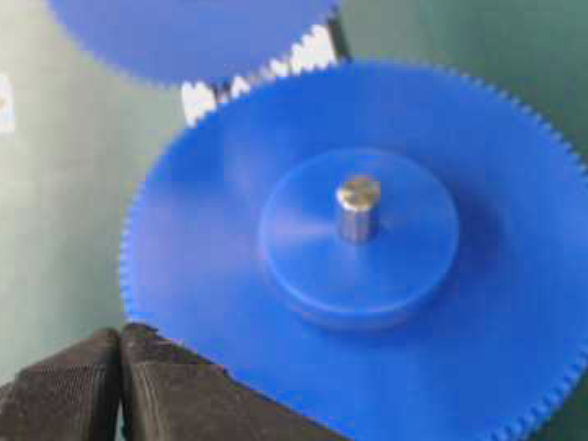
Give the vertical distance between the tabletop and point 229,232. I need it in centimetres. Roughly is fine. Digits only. 5
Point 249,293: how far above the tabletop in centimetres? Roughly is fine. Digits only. 5
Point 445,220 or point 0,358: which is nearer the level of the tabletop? point 0,358
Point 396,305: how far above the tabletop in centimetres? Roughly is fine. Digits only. 6
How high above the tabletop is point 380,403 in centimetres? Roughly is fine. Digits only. 5
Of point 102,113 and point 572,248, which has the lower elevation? point 102,113
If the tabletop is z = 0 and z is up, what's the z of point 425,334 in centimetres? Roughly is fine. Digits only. 5
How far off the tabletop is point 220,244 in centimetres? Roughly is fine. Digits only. 5
